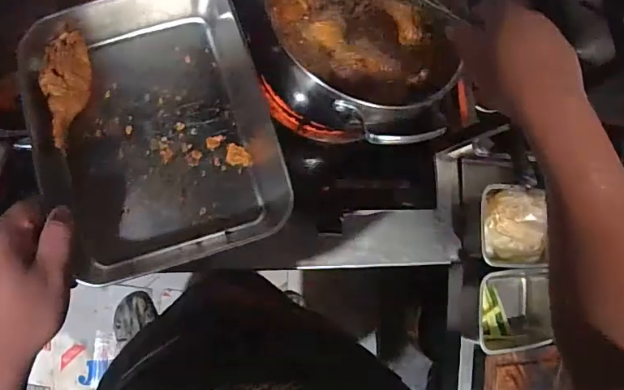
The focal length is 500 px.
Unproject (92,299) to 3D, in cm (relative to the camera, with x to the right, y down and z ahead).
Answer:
(-62.5, 29.1, 129.9)

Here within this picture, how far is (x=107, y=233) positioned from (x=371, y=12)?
0.43 meters

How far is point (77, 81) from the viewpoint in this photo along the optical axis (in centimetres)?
40.0

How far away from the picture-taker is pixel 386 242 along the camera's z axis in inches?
30.48

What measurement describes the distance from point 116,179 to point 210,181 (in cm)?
8.7

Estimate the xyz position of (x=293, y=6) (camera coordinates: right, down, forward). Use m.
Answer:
(-0.021, -0.242, 0.605)

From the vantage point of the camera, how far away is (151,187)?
437mm

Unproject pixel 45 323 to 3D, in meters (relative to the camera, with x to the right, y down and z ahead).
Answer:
(-0.196, 0.091, 0.320)

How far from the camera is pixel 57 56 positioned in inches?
15.55

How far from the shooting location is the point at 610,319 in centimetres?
32.3

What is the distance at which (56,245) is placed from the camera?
33.9 cm

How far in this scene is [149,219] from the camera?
16.91 inches

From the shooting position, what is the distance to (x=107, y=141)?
434mm

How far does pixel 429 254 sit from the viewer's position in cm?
79.5
